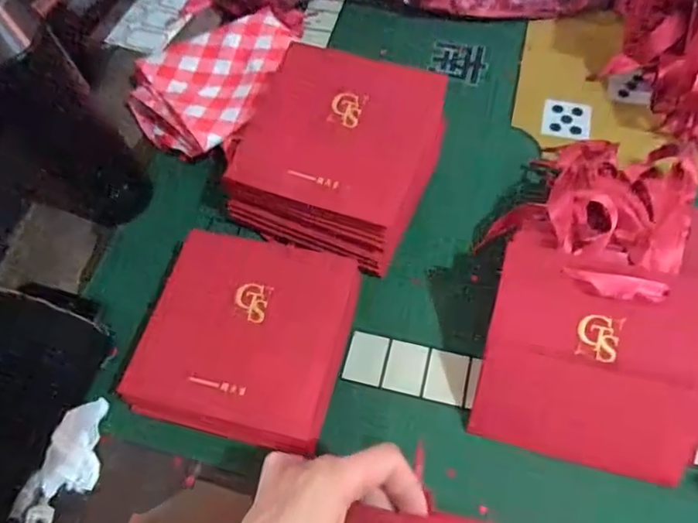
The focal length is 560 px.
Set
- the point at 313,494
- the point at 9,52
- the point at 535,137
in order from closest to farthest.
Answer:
the point at 313,494 → the point at 9,52 → the point at 535,137

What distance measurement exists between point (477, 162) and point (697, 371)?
24.4 centimetres

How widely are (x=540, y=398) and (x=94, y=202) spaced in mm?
393

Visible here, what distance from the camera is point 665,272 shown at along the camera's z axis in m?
0.367

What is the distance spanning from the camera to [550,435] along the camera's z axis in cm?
38.1

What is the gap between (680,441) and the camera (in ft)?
1.217

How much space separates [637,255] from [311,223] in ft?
0.768

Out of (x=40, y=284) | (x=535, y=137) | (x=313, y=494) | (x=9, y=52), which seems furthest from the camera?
(x=535, y=137)

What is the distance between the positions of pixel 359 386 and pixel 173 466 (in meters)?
0.144

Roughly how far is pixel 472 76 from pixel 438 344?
285 millimetres

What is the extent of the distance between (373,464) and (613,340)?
0.189 m

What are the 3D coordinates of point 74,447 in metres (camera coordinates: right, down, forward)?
(-0.194, 0.131, 0.397)

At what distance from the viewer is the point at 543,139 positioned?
52.2cm

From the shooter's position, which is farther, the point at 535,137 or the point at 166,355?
the point at 535,137

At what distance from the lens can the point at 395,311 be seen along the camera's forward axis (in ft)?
1.471

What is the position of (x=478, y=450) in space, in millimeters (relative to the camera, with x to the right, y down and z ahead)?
(90, 131, 390)

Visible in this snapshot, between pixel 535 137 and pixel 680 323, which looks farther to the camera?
pixel 535 137

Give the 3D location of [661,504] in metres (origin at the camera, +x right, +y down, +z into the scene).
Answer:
(0.206, 0.160, 0.370)

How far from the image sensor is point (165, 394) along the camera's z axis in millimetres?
398

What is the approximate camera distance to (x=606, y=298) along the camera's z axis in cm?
37.3

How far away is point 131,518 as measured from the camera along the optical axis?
38.8 cm

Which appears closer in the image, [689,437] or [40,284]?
[689,437]

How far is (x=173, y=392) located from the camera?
0.399 meters
